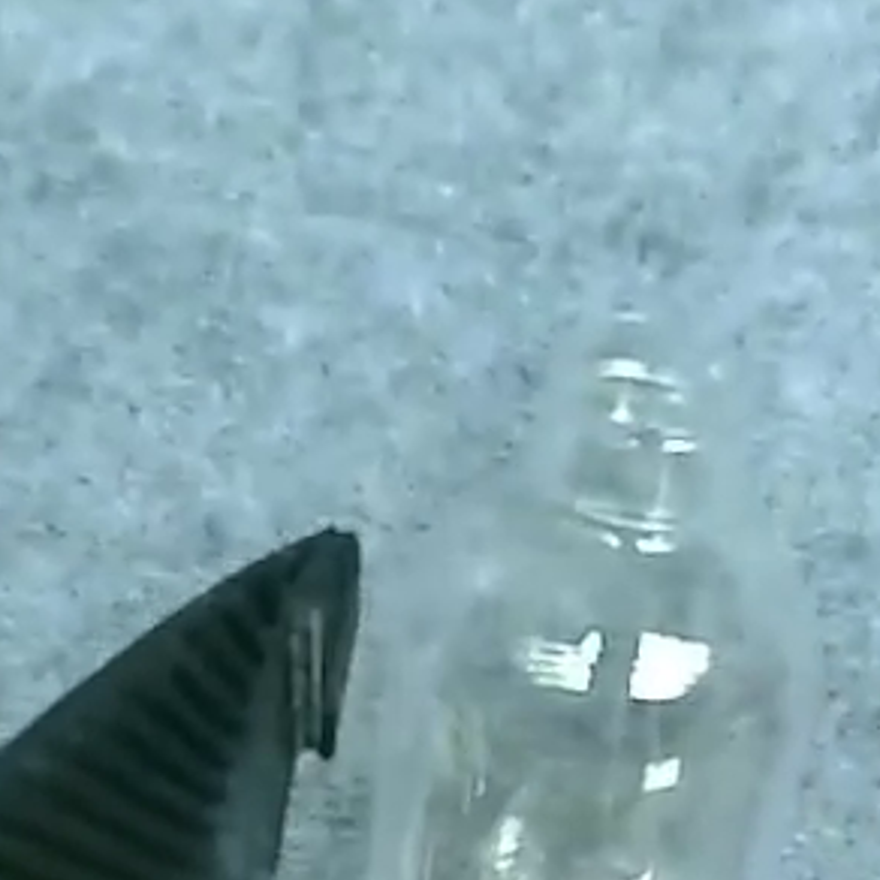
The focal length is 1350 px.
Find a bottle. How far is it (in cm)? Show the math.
Position in the image: (607, 688)
Edge pixels: (398, 659), (807, 739)
Size in the image = sqrt((807 - 398)**2 + (739 - 659)**2) = 417 px
Real size ~ 4.9 cm
Depth = focal length * real size / size in the image = 1350 * 4.9 / 417 = 15.9 cm
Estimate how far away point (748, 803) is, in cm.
16.2
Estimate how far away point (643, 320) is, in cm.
13.9
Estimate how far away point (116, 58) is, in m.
0.129
